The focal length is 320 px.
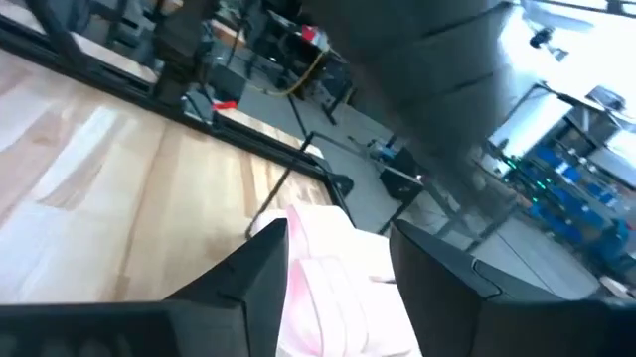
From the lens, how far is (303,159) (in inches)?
29.06

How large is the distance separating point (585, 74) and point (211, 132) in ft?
15.368

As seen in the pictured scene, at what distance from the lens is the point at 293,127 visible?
3494 millimetres

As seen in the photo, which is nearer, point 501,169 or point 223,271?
point 223,271

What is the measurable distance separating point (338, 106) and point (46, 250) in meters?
4.725

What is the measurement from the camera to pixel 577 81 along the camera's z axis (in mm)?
3763

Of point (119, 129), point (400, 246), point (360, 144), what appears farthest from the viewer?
point (360, 144)

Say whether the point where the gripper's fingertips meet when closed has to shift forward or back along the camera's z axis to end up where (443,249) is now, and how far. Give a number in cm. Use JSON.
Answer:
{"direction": "back", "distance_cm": 2.8}

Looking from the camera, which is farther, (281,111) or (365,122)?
(365,122)

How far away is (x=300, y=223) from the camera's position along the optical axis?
15.23 inches

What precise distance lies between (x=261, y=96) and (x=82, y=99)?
3.318 m

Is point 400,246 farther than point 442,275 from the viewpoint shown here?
Yes

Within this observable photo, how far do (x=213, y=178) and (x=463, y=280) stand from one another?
19.21 inches

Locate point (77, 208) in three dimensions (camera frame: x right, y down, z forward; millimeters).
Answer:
(-249, 34, 335)

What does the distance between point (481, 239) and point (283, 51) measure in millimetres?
3241

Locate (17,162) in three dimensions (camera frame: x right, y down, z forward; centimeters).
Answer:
(-31.4, -1.5, 33.8)

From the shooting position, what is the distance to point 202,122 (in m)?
0.597

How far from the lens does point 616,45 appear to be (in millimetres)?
3502

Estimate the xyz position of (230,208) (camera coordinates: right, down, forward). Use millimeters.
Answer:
(-128, 48, 480)

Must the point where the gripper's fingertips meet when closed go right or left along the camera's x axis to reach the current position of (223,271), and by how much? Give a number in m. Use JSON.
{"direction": "left", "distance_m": 0.030}

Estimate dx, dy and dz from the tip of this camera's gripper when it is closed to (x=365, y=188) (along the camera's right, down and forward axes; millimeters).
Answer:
(479, 106, 3149)

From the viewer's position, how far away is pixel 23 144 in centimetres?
35.9

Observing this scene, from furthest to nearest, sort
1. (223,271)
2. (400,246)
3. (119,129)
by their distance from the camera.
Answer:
1. (119,129)
2. (400,246)
3. (223,271)

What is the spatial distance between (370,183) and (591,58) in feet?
9.680

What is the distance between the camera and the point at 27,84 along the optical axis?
0.437 meters

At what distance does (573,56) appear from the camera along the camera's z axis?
373.0cm

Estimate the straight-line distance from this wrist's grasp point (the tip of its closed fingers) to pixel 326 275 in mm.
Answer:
231
